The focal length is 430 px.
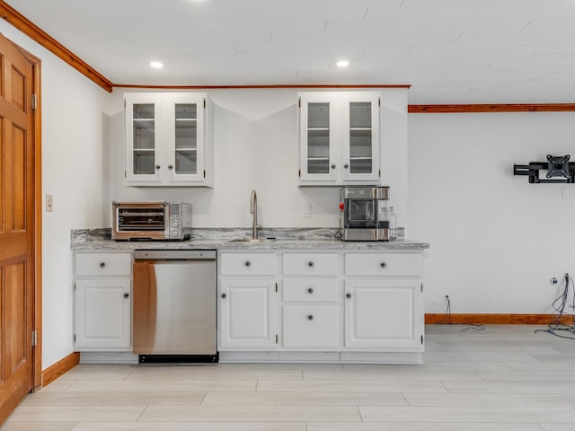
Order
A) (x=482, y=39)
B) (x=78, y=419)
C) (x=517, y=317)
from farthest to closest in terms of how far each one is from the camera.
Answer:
(x=517, y=317) > (x=482, y=39) > (x=78, y=419)

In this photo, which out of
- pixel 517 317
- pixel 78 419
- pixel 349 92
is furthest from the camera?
pixel 517 317

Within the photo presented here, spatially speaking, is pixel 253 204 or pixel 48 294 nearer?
pixel 48 294

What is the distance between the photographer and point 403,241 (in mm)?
3570

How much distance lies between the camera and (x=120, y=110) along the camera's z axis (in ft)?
12.5

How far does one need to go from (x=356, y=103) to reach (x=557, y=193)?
2.51 metres

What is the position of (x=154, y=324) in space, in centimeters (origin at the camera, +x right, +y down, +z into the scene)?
(-97, 80, 316)

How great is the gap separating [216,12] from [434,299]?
3.45 metres

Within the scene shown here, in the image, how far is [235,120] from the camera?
3816mm

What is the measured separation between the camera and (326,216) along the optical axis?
150 inches

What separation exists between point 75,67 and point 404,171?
2772 mm

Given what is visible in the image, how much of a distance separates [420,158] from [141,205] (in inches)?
111

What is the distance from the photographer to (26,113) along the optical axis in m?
2.62

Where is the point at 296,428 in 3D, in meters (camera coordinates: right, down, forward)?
(0.05, 1.10, 2.23)

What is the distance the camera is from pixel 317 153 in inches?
140

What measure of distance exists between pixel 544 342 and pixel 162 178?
359 centimetres

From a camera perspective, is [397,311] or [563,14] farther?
[397,311]

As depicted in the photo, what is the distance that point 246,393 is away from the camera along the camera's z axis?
268 centimetres

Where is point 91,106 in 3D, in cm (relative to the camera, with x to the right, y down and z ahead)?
(-158, -88, 348)

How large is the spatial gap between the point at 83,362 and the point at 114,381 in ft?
1.74

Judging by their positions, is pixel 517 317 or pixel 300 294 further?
pixel 517 317

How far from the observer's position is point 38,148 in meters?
2.73

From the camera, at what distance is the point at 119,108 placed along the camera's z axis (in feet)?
12.5
